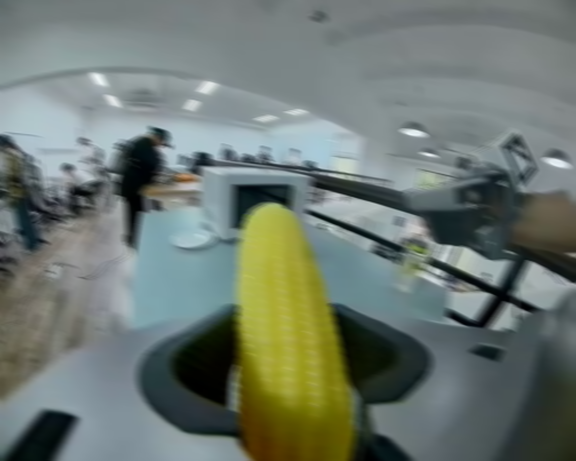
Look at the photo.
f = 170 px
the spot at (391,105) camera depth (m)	4.04
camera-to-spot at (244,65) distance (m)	1.87
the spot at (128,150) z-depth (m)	1.23
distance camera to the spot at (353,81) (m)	3.28
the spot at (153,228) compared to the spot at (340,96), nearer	spot at (153,228)
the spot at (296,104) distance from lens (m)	2.76
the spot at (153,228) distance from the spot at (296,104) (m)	3.24
